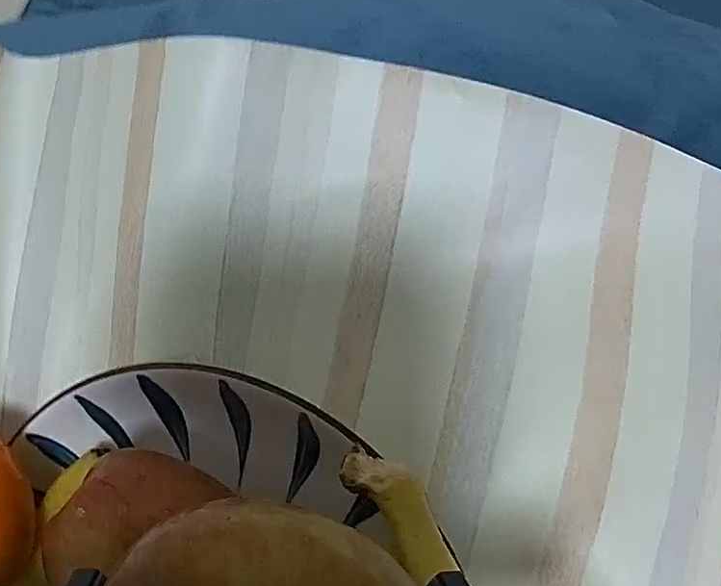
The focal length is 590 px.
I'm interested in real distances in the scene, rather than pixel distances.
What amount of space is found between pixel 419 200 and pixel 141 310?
0.309 ft

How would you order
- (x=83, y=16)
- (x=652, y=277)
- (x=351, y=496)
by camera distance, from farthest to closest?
(x=83, y=16) > (x=652, y=277) > (x=351, y=496)

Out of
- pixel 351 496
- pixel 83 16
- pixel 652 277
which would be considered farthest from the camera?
pixel 83 16

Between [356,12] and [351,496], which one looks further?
[356,12]

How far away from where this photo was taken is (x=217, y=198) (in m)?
0.179

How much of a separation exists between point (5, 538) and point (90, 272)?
92mm

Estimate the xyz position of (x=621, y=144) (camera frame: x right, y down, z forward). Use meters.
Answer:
(0.086, -0.052, 0.179)

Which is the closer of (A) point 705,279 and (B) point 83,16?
(A) point 705,279

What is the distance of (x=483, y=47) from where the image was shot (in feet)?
0.605

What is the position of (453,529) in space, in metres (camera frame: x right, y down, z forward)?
(0.028, 0.066, 0.160)

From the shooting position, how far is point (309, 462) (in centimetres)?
15.7

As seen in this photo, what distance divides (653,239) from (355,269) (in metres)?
0.098

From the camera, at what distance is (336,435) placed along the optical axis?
5.89 inches

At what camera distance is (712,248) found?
0.574ft

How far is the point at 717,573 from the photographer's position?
0.140 metres

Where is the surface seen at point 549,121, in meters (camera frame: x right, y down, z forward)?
(0.061, -0.056, 0.179)

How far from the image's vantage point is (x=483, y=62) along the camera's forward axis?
183mm

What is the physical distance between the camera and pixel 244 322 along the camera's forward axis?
182 millimetres

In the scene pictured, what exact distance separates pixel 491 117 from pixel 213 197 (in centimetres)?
9.0

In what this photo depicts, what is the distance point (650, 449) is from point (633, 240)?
0.065m

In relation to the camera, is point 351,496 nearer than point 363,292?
Yes

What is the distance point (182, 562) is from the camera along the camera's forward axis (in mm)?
78

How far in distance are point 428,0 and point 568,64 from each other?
0.051 m
